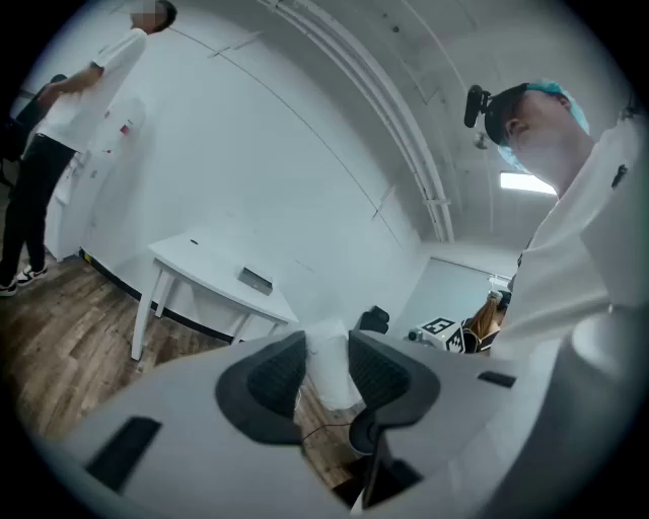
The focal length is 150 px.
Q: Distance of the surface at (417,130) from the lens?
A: Somewhere near 0.992 metres.
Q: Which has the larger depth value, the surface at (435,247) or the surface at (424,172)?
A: The surface at (435,247), by depth.
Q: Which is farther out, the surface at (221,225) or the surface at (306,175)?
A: The farther one is the surface at (306,175).
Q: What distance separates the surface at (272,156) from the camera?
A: Around 1.000 metres.
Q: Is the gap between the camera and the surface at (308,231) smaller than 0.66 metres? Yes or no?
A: No
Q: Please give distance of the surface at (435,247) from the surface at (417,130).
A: I get 1.819 metres.
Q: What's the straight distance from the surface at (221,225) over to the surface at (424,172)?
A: Somewhere around 2.021 metres.
